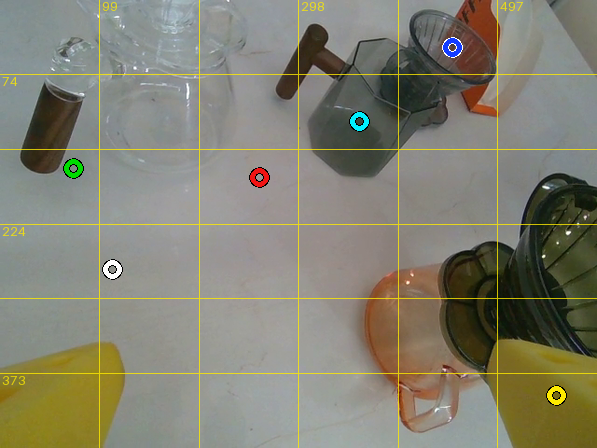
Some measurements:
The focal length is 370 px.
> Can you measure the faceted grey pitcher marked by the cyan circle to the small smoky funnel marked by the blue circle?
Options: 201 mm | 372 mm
201 mm
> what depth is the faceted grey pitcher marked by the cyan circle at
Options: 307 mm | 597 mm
307 mm
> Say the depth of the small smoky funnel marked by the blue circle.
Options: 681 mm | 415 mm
415 mm
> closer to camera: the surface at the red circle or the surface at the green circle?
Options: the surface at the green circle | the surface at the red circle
the surface at the green circle
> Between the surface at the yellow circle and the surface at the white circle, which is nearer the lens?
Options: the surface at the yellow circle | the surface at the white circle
the surface at the yellow circle
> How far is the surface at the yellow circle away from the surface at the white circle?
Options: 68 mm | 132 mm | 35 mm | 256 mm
256 mm
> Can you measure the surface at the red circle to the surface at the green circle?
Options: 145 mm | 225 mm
145 mm
